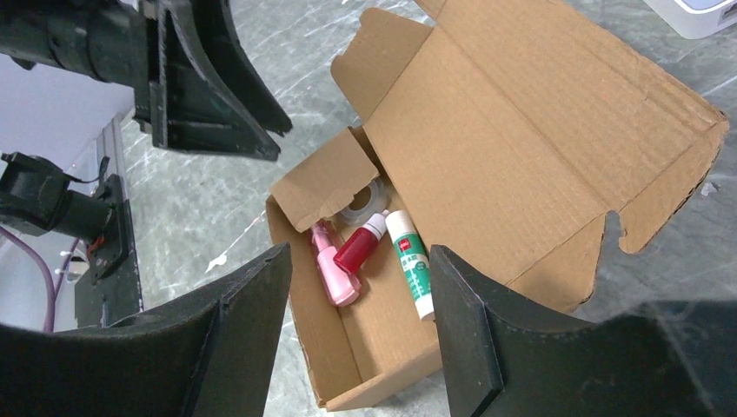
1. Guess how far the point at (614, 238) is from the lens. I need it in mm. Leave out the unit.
225
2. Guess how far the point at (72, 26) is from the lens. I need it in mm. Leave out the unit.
245
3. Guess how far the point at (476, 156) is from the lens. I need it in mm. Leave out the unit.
223
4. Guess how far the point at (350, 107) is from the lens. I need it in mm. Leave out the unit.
395
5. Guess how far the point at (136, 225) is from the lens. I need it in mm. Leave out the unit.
536
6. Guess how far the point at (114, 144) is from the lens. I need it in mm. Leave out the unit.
697
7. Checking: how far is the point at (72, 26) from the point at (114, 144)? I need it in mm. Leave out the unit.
537
